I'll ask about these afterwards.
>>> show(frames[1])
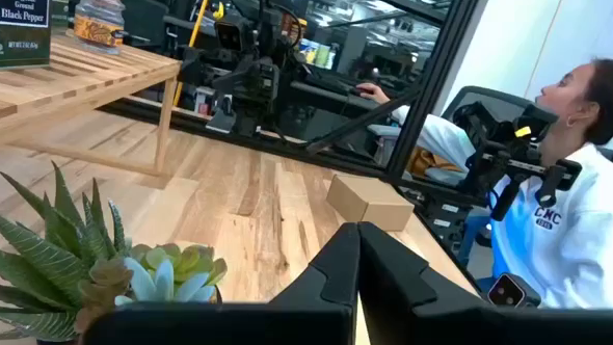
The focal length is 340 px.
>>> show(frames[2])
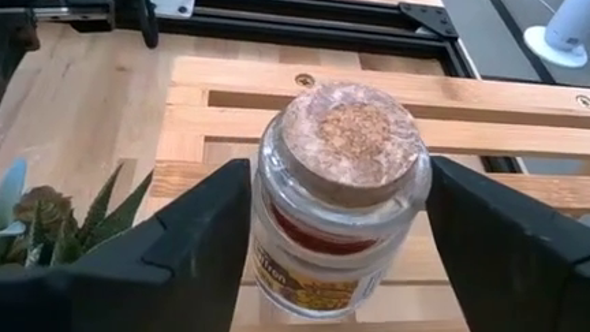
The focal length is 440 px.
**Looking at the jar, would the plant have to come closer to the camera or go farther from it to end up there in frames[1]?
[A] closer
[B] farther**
B

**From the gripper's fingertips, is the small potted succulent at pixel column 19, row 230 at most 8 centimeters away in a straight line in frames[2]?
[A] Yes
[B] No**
B

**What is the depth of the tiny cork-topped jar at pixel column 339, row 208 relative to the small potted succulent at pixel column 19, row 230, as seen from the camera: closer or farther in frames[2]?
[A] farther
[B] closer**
B

